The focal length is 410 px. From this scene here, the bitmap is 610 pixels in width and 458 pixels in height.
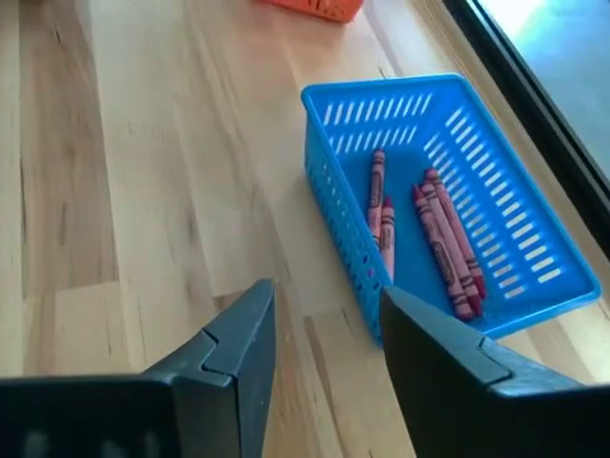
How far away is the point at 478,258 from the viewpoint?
26.2cm

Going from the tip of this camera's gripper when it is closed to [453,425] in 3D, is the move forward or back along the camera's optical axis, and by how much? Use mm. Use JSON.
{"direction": "back", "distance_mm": 39}

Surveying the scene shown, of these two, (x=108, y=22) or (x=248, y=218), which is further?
(x=108, y=22)

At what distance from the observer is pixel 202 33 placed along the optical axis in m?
0.306

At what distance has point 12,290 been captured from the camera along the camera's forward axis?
19.4cm

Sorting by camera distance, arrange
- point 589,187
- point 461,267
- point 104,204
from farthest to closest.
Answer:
point 589,187 → point 461,267 → point 104,204

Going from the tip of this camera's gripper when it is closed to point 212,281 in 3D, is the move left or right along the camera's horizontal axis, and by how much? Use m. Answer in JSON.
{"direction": "left", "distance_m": 0.059}

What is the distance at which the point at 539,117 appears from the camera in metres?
0.331

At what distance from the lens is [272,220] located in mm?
246

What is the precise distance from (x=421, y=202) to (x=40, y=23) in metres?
0.281

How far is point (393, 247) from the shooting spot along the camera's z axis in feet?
0.804

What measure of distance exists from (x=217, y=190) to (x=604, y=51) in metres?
2.663

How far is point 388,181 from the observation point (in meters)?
0.276

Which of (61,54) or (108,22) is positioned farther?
(108,22)

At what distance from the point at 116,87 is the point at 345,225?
175 millimetres

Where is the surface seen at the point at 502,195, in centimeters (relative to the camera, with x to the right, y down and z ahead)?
(11.6, -2.0, 24.4)

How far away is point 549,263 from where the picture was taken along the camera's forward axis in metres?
0.224

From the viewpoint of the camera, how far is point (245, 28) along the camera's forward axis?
320mm

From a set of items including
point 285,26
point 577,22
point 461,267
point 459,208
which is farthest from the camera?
point 577,22

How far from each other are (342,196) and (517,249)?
113 millimetres

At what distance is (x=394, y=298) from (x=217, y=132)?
202 mm

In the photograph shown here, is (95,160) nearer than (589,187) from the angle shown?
Yes

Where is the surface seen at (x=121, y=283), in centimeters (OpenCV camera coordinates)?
(-9.3, 2.7, 20.8)

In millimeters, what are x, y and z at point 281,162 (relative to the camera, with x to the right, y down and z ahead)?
(-15, -43, 267)

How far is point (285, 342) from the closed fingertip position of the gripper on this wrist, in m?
0.114

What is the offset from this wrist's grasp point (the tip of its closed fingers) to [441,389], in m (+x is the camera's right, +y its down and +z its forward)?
(0.015, 0.010, -0.036)

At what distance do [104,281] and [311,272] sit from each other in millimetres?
109
